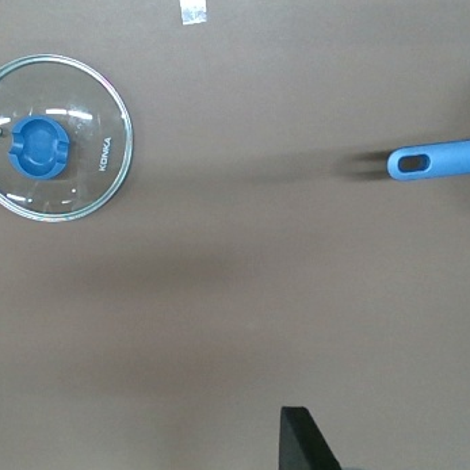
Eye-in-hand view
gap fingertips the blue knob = 37 centimeters
